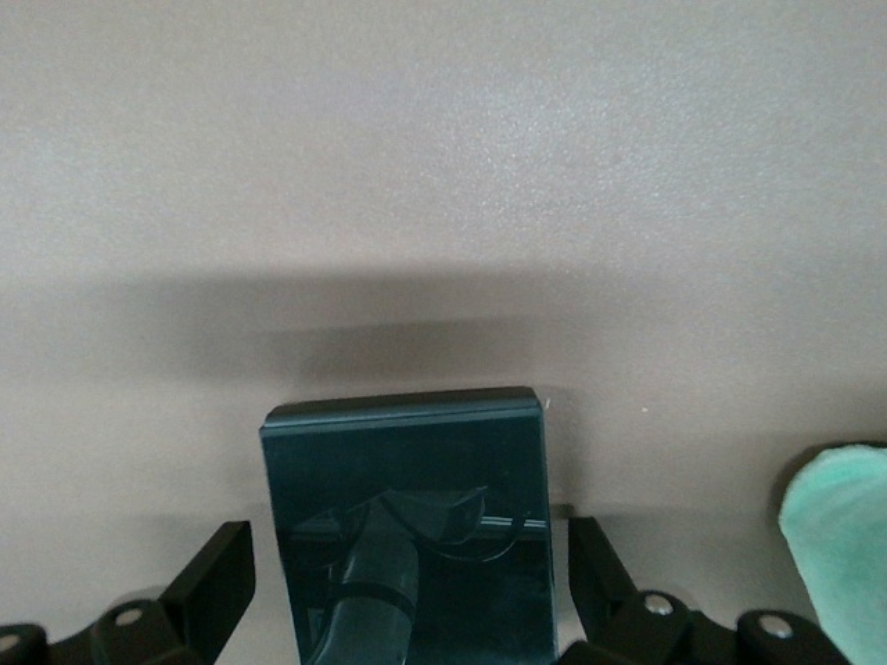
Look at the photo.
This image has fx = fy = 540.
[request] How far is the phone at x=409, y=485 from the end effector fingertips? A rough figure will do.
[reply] about 39 mm
